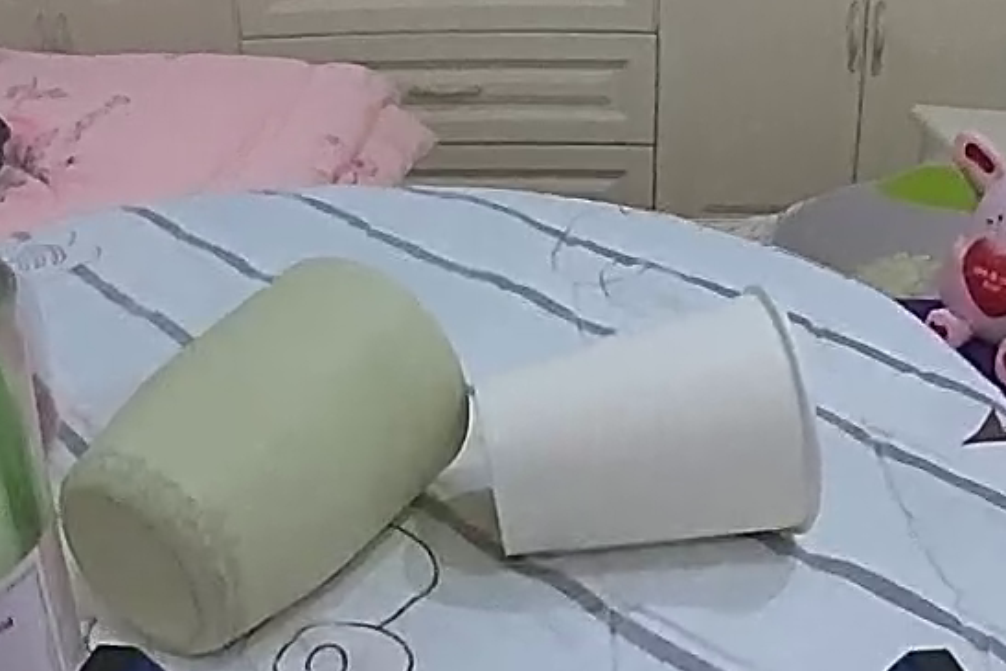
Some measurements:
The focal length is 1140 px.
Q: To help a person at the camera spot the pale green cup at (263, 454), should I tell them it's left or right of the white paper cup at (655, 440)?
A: left
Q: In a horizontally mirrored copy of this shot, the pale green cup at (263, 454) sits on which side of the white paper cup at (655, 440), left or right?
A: right
